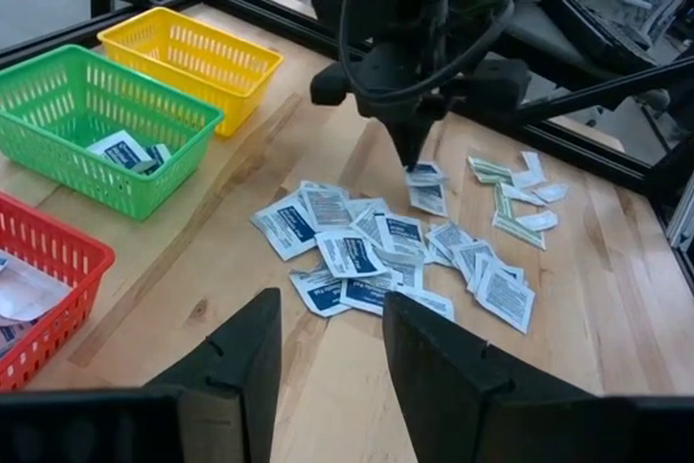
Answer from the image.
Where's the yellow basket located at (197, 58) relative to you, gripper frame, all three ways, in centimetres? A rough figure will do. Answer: Move the gripper 13cm to the left, 8cm up and 42cm forward.
